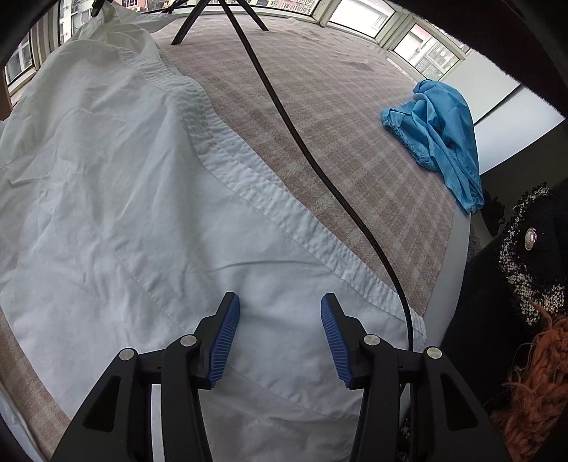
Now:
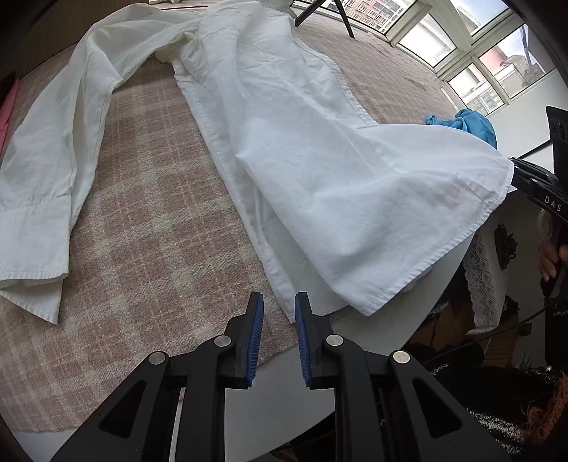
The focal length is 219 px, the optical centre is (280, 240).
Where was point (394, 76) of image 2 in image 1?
[328, 65]
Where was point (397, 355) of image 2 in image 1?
on the gripper
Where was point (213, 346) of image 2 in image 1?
on the gripper
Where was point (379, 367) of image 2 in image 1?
on the gripper
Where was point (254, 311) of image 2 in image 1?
on the gripper
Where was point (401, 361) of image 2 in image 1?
on the gripper
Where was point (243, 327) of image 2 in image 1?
on the gripper
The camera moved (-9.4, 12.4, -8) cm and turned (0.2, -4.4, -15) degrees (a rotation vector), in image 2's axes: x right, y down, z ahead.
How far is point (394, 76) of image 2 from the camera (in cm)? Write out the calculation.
Same point in image 1: (328, 65)
Lens distortion: too large to triangulate
Depth ≈ 38.5 cm
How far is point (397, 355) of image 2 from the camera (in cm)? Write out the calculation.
Same point in image 1: it moves with the camera, so can't triangulate
Depth ≈ 6.3 cm
